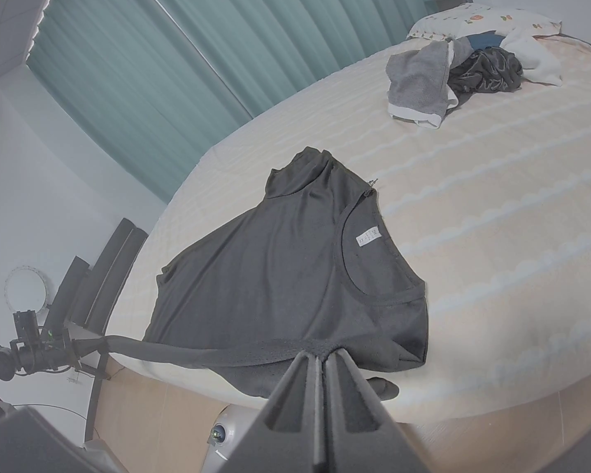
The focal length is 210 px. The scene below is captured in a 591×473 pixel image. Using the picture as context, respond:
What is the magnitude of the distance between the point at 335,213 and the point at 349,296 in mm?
140

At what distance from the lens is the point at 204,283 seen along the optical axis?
43.2 centimetres

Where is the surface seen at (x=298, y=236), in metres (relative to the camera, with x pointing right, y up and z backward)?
(0.006, -0.001, -0.352)

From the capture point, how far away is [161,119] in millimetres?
1668

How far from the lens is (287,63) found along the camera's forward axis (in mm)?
1245

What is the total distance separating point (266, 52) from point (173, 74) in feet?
2.595

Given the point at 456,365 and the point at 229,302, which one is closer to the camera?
the point at 456,365

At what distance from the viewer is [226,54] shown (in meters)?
1.223

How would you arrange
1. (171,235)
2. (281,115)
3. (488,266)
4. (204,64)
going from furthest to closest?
(204,64) > (281,115) > (171,235) > (488,266)

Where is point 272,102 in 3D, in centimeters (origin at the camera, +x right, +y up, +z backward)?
(-18.9, 101.3, -147.4)

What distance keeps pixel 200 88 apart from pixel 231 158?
107.7cm

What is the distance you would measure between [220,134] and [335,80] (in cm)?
121.2

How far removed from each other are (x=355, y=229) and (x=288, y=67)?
153.3 centimetres

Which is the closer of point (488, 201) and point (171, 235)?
point (488, 201)

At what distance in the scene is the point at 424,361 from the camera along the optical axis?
0.494 feet

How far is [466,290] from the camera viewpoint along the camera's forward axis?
16.4cm

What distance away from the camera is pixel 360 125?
46.3cm

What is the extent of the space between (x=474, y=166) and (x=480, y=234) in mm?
117

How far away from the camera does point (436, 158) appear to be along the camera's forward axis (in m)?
0.278

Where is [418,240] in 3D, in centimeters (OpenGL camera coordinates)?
(14.4, -0.4, -22.6)

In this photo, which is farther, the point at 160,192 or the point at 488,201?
the point at 160,192

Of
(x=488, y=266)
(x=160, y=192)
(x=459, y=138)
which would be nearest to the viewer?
(x=488, y=266)

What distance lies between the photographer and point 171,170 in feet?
6.937
